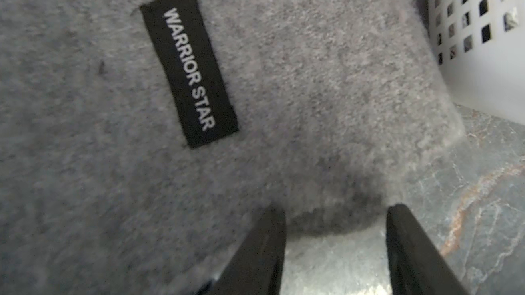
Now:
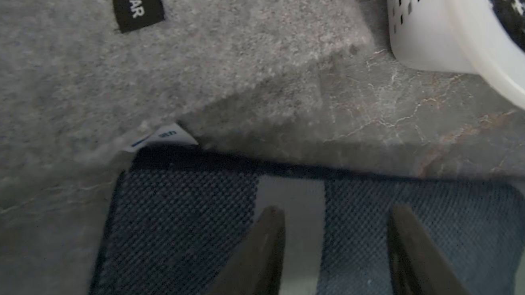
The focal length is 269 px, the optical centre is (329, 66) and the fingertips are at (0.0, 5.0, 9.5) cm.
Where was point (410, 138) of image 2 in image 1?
[447, 179]
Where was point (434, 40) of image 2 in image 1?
[504, 92]
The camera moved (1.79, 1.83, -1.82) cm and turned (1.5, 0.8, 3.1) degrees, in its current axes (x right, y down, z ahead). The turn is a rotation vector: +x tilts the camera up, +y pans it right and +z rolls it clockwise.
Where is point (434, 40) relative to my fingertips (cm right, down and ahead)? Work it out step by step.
In image 1: (504, 92)
Lens distortion: small
Corrected for the turn = (504, 92) rotated by (-1.5, -0.8, -3.1) degrees = (500, 90)
Disparity in x = 500 − 434 = 66 px
Pixels from centre = 500 − 329 = 171 px
Depth = (focal length × move right − pixels from centre × move ahead) / disparity = (269 × 1.79 − 171 × (-1.82)) / 66 = (481.51 − (-311.22)) / 66 = 792.73 / 66 = 12.0 cm
Right of the camera = (x − centre x) × depth / focal length = (434 − 329) × 12.0 / 269 = 4.7 cm
Down from the camera = (y − centre y) × depth / focal length = (40 − 66) × 12.0 / 269 = -1.2 cm
From the fingertips = (right, down, depth) − fingertips = (4.7, -1.2, 12.0) − (0.0, 5.0, 9.5) = (4.7, -6.2, 2.5) cm
Between the fingers? no
